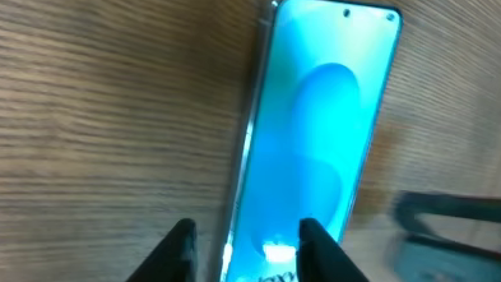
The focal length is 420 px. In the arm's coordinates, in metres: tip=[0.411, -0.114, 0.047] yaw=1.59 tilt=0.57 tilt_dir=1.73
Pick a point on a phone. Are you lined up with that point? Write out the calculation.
Phone: at (329, 41)
Spot straight below the gripper: (154, 136)
Error right in the image ≈ 0.070 m
Error up in the image ≈ 0.027 m
Image right, in the arm's axes = (cos(yaw), sin(yaw)) = (cos(1.59), sin(1.59)) = (-0.019, 1.000)
Image up, in the arm's axes = (-sin(yaw), cos(yaw)) = (-1.000, -0.019)
Move = error right × image right + error up × image up = 0.070 × (-0.019, 1.000) + 0.027 × (-1.000, -0.019) = (-0.028, 0.069) m
New position = tip + move = (0.411, -0.114) + (-0.028, 0.069) = (0.383, -0.045) m
Distance to move = √((-0.028)² + 0.069²) = 0.074 m
Lined up (within 0.02 m)? 0.074 ≥ 0.02, so no
